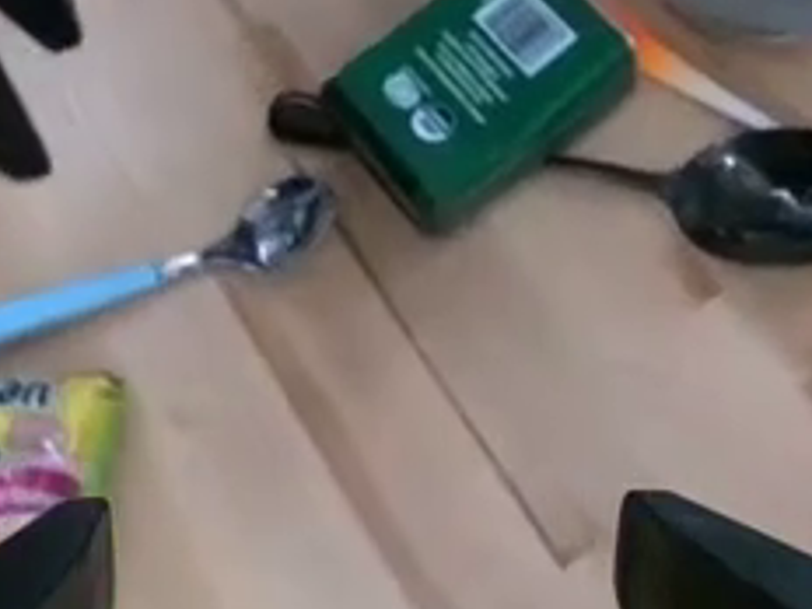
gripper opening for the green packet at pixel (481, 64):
82mm
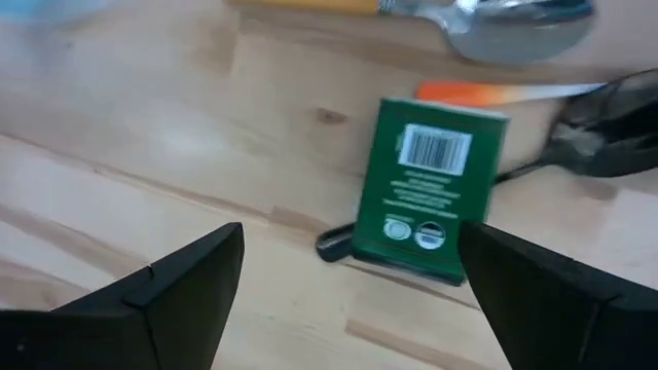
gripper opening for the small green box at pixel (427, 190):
57mm
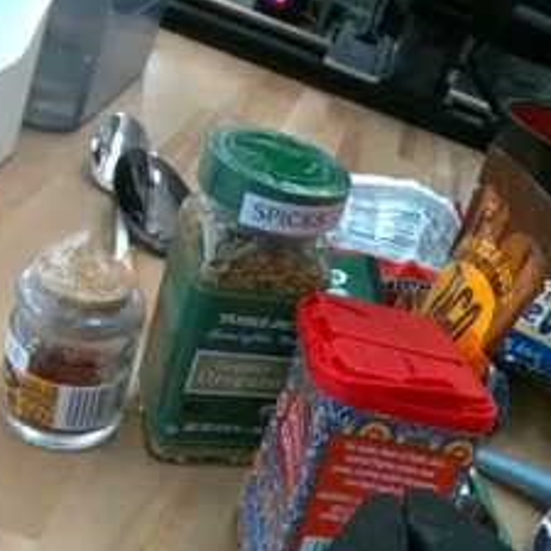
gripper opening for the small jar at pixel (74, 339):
38mm
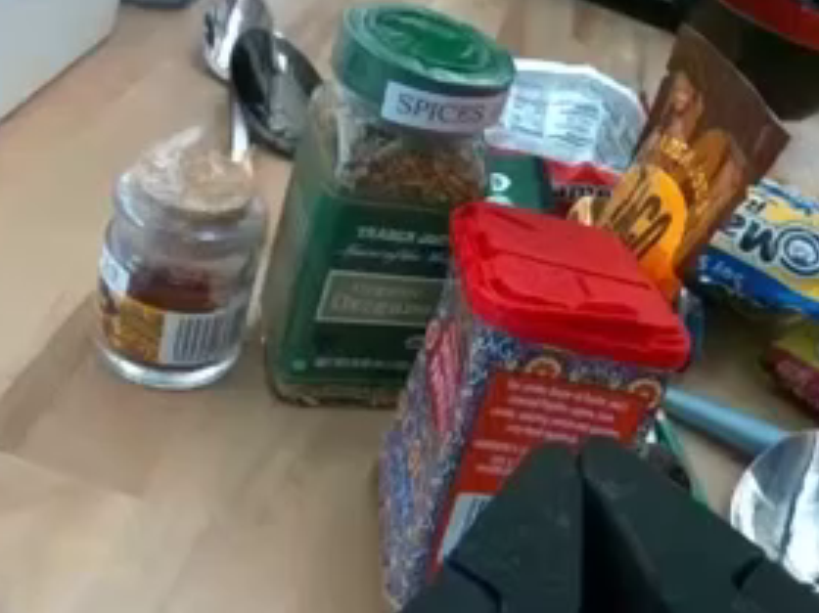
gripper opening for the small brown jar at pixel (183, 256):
38mm
